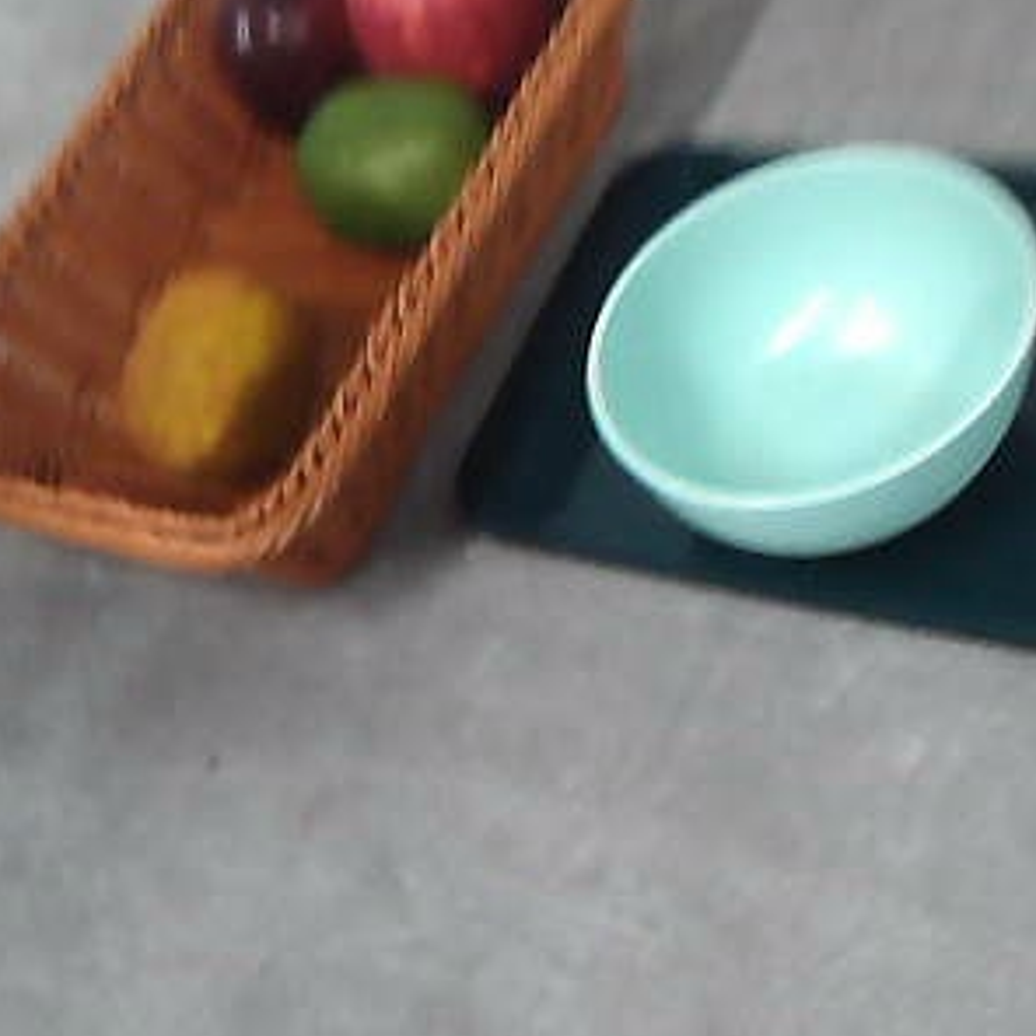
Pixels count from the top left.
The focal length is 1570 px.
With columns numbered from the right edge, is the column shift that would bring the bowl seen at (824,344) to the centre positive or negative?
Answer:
positive
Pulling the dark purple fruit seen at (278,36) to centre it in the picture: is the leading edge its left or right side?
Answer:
right
